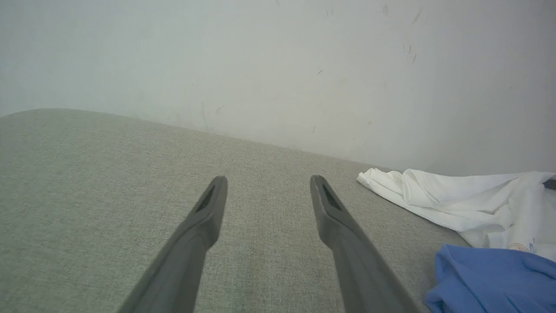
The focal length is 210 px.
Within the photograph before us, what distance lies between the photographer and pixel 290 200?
247 millimetres

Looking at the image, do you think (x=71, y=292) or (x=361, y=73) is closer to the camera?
(x=71, y=292)

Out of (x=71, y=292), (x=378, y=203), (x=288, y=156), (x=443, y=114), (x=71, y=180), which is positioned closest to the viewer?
(x=71, y=292)

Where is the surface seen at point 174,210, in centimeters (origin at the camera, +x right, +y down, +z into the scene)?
(-9.6, 5.5, 20.2)

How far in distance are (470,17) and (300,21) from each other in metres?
0.326

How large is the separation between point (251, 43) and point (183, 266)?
437mm

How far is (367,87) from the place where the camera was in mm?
462

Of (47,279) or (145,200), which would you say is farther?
(145,200)

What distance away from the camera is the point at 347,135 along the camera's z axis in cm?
52.6

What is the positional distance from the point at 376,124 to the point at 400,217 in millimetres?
298

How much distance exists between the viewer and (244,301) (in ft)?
0.483

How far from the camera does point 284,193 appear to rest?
256 mm

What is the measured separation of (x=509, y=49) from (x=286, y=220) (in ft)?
1.920

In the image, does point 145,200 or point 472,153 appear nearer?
point 145,200

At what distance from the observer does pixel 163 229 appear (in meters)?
0.182

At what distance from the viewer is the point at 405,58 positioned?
429 millimetres

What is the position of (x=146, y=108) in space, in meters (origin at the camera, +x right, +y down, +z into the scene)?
(-0.305, -0.103, 0.498)

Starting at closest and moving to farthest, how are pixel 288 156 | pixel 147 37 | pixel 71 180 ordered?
pixel 71 180, pixel 288 156, pixel 147 37

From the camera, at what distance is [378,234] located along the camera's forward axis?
229mm

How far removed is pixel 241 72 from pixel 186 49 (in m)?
0.117

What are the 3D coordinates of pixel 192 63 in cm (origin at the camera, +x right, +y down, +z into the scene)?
(-17.4, -18.5, 44.2)

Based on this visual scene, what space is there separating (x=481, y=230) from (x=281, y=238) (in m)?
0.252

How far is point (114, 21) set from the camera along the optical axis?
1.315 ft
